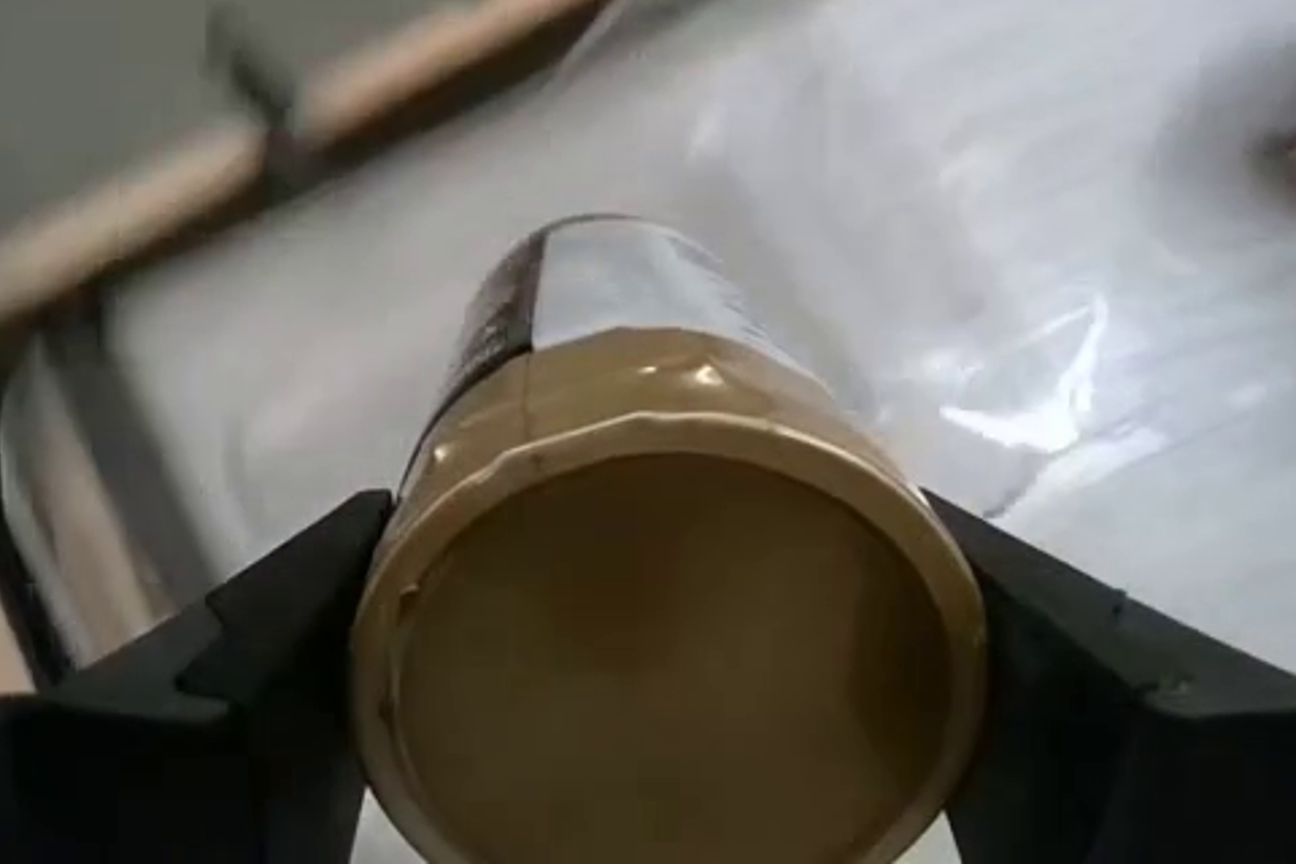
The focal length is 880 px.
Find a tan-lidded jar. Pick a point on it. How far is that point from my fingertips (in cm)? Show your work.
Where the fingertips would meet: pixel (637, 538), depth ~ 11.0 cm
Tan-lidded jar: pixel (668, 630), depth ~ 8.2 cm
Forward = object depth - fingertip depth = 8.2 - 11.0 = -2.8 cm
Right of the fingertips ~ 0.0 cm
Down from the fingertips ~ 0.4 cm
Distance = sqrt(forward**2 + right**2 + down**2) = sqrt((-2.8)**2 + 0.0**2 + 0.4**2) = 2.8 cm
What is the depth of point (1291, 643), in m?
0.307
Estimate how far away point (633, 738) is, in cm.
8.4
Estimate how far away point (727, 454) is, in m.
0.073
